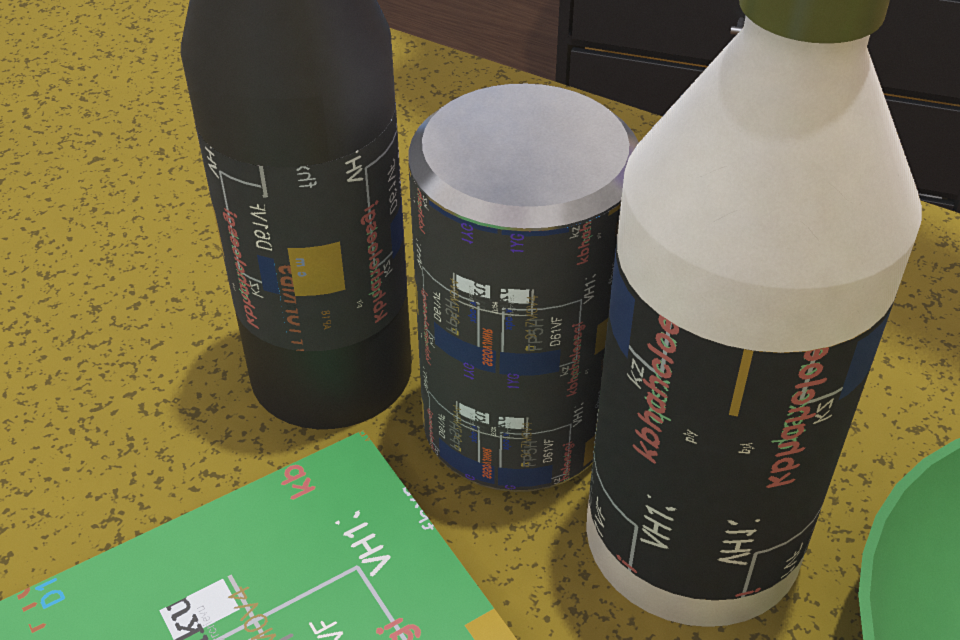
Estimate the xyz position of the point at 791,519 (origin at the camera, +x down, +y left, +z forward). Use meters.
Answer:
(0.055, -0.086, 0.316)

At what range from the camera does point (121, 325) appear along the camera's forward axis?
441mm

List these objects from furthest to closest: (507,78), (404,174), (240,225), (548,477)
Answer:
(507,78), (404,174), (548,477), (240,225)

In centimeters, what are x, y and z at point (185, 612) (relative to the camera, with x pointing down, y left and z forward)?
(8.7, 8.8, 34.1)

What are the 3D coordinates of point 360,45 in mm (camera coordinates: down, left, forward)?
(-75, 33, 312)

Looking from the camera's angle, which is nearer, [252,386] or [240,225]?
[240,225]

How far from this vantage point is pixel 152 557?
1.164 feet

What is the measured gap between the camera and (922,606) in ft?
1.10

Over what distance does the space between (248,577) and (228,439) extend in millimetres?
65

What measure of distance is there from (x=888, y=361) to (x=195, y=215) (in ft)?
0.94

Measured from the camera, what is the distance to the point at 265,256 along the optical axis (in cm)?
34.8

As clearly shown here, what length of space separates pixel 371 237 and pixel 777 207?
0.15 meters

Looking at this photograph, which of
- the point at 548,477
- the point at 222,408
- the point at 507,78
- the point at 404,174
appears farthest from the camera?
the point at 507,78

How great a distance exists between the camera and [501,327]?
1.068 ft

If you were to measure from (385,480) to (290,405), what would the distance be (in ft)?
0.15

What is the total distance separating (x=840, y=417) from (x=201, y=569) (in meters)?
0.20

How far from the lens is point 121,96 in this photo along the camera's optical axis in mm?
552

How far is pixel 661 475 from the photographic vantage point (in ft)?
1.00

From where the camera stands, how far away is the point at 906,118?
158.0 centimetres

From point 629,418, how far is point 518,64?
77.52 inches

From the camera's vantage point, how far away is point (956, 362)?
0.43 meters
